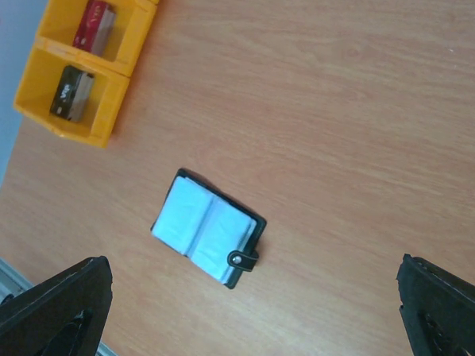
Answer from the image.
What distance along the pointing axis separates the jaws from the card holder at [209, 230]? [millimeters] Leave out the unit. 269
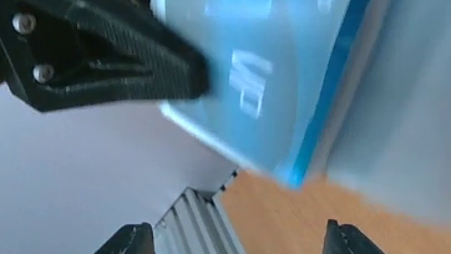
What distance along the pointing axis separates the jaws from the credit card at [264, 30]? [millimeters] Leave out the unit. 42
